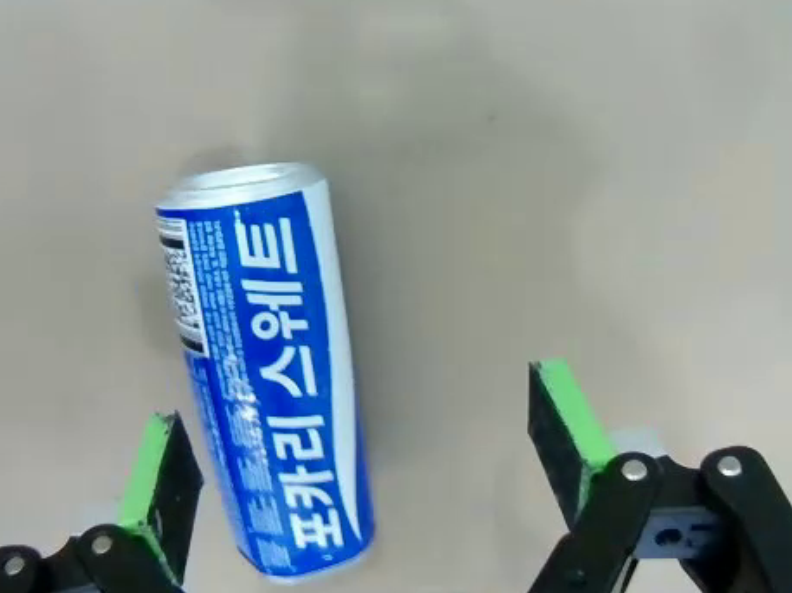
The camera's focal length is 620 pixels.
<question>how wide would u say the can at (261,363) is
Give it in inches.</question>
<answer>1.9 in</answer>
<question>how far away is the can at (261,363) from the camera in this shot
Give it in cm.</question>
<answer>17.3 cm</answer>
